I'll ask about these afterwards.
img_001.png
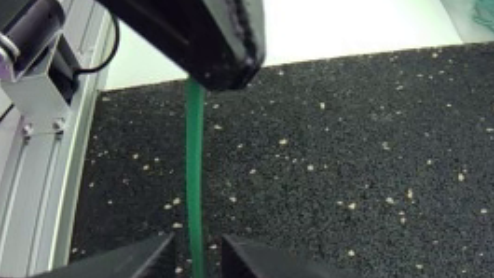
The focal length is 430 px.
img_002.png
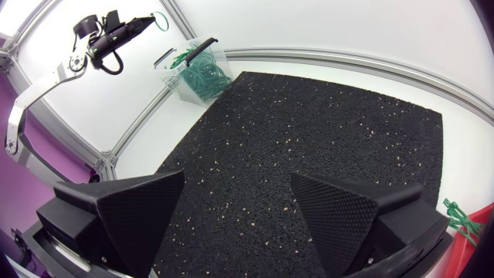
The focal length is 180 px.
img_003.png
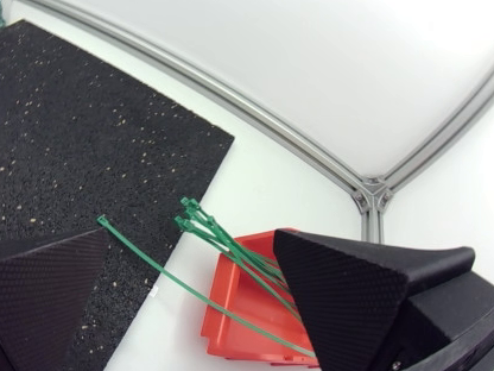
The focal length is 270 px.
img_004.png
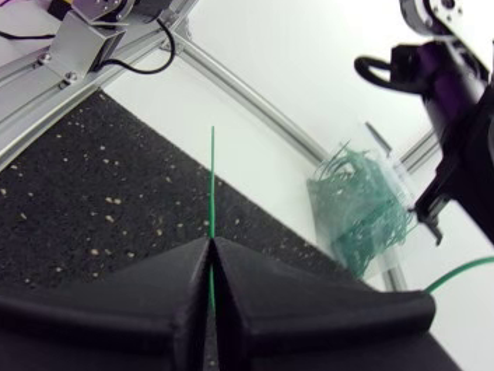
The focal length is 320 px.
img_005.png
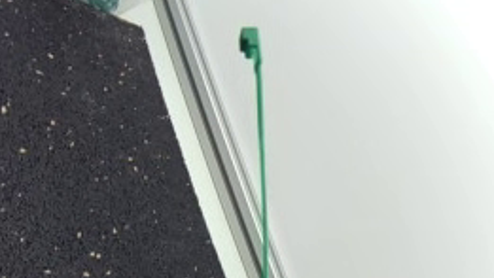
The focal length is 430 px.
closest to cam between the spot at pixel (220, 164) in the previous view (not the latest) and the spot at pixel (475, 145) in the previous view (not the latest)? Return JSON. {"estimate": "spot at pixel (475, 145) in the previous view (not the latest)"}
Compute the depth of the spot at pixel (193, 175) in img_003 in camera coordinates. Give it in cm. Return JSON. {"estimate_cm": 40.6}
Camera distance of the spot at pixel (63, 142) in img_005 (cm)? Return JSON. {"estimate_cm": 34.5}
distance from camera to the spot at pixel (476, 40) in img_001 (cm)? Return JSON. {"estimate_cm": 42.0}
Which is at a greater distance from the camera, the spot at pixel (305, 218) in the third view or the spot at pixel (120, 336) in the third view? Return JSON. {"estimate": "spot at pixel (305, 218) in the third view"}
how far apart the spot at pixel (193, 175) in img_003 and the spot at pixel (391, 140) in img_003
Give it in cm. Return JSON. {"estimate_cm": 44.6}
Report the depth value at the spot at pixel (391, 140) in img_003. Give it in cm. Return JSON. {"estimate_cm": 54.8}
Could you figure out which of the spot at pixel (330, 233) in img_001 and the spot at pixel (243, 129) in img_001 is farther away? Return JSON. {"estimate": "spot at pixel (243, 129) in img_001"}
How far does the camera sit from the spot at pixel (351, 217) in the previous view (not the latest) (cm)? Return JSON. {"estimate_cm": 49.2}
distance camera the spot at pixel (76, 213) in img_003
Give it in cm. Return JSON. {"estimate_cm": 28.3}
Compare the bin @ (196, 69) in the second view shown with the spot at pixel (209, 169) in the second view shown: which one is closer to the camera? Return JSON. {"estimate": "spot at pixel (209, 169) in the second view shown"}
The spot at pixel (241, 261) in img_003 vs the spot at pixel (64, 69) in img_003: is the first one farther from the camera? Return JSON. {"estimate": false}
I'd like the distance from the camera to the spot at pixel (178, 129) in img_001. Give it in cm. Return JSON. {"estimate_cm": 40.0}
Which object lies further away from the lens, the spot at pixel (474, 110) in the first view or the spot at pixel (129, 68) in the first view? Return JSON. {"estimate": "spot at pixel (129, 68) in the first view"}
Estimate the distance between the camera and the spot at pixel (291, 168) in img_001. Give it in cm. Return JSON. {"estimate_cm": 35.9}
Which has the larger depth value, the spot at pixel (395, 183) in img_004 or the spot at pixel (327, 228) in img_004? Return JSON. {"estimate": "spot at pixel (327, 228) in img_004"}
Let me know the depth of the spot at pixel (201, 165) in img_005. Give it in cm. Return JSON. {"estimate_cm": 58.5}
